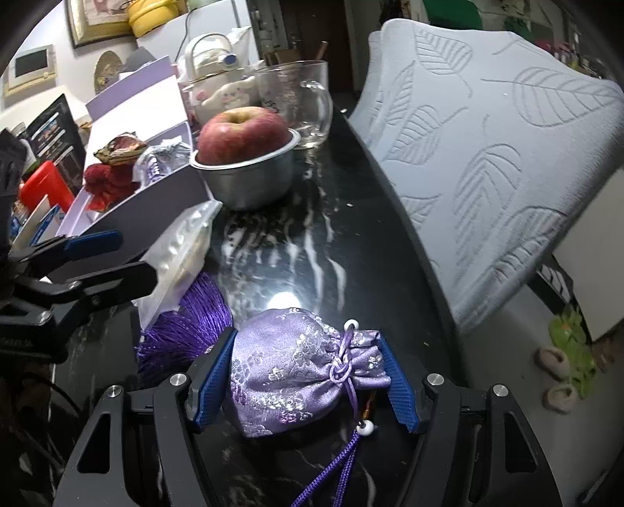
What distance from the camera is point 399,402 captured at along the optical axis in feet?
0.239

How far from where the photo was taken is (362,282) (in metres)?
0.153

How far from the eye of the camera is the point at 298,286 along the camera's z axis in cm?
15.7

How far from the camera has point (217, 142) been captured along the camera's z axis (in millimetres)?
151

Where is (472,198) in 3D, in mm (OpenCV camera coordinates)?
(187, -77, 217)

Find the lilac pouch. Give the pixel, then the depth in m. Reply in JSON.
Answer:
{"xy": [296, 370], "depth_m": 0.084}

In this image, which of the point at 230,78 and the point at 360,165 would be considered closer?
the point at 360,165

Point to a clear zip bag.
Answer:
(183,249)

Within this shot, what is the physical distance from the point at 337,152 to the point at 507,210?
20.2 cm

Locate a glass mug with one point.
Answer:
(298, 101)

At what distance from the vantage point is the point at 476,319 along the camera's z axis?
22.7 centimetres

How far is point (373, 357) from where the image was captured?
0.303 feet

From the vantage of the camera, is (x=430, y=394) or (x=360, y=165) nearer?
(x=430, y=394)

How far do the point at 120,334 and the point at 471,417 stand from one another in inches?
9.11

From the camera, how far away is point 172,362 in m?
0.122

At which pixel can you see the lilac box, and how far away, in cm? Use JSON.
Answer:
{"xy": [128, 218], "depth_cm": 17.4}

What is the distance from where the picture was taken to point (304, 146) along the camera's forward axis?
0.272 m

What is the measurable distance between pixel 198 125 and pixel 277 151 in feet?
0.951

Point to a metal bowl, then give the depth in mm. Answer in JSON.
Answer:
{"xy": [249, 179], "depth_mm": 170}

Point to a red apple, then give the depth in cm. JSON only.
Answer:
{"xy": [243, 134], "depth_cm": 15.1}

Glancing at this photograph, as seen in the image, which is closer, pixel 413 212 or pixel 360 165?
pixel 360 165

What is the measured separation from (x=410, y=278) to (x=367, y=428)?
0.320 ft

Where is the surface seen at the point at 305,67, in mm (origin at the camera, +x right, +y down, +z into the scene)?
(-1, -208, 187)
